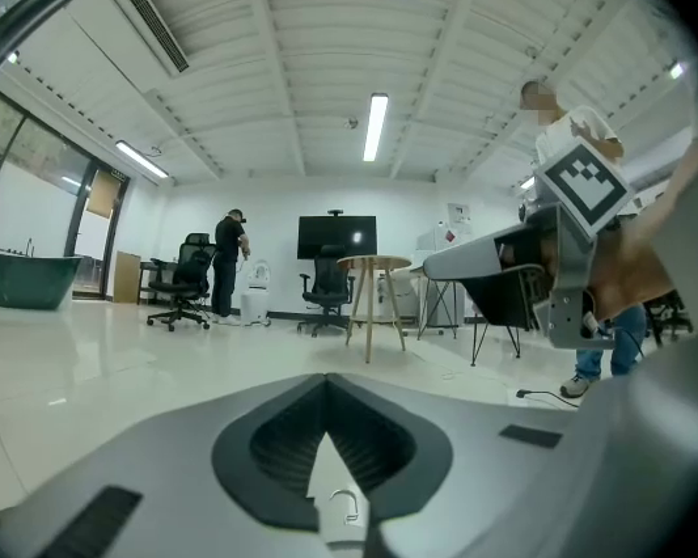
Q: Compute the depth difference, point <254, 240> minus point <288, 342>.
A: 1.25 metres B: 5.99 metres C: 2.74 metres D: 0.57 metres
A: C
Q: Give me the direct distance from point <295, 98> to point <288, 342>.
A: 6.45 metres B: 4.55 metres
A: B
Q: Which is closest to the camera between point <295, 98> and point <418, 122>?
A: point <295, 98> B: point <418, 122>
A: A
